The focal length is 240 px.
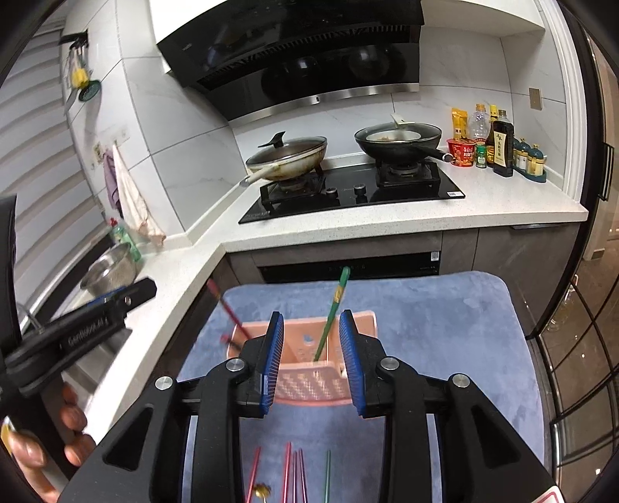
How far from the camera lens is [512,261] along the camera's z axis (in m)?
0.59

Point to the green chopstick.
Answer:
(333, 313)

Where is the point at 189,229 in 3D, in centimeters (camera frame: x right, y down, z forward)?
(-43.0, -11.0, 77.1)

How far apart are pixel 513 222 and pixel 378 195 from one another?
44.4 centimetres

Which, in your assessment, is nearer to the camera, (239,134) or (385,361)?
(385,361)

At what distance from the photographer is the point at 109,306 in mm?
104

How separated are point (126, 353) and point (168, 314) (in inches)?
6.18

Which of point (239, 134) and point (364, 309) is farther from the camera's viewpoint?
point (239, 134)

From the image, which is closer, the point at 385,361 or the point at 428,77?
the point at 385,361

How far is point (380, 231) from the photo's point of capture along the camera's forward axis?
61.6 cm

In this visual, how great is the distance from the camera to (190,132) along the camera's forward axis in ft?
2.49

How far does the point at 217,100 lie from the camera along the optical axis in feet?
2.72

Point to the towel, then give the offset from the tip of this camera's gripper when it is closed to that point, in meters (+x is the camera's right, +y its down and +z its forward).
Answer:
(134, 197), offset (-0.617, -0.257, 0.520)

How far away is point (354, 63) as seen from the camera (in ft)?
2.21

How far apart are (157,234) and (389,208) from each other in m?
0.79

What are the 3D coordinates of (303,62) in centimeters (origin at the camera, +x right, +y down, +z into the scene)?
(-3.0, -75.4, 68.7)

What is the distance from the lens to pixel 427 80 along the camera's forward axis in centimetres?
74.2

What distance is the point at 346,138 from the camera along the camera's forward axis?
100.0 cm

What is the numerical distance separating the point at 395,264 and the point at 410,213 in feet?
0.55
